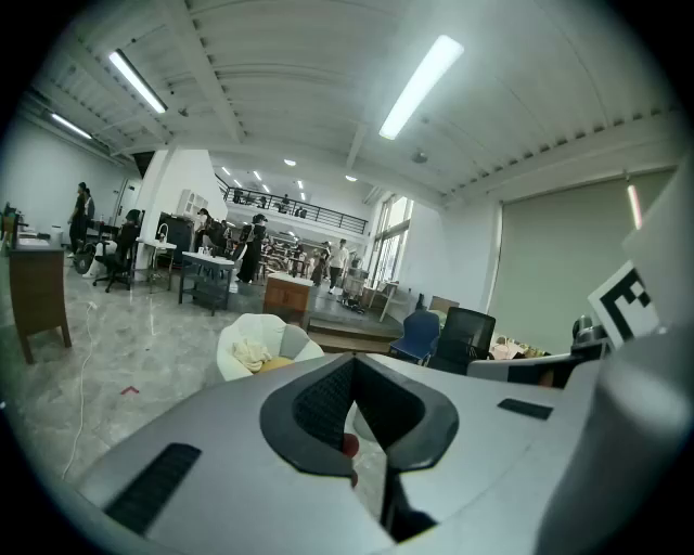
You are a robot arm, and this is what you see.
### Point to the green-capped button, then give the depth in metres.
I'd need a view that shows the green-capped button, and this one doesn't.

### Locate a beanbag with one point.
(244, 337)

